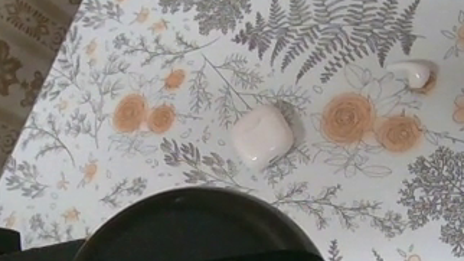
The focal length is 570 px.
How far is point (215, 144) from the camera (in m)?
0.476
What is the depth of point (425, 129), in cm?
38.4
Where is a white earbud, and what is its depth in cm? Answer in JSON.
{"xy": [411, 77], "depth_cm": 39.4}
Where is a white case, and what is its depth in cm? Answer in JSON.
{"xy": [261, 133], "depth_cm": 43.2}
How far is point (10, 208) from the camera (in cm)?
60.1
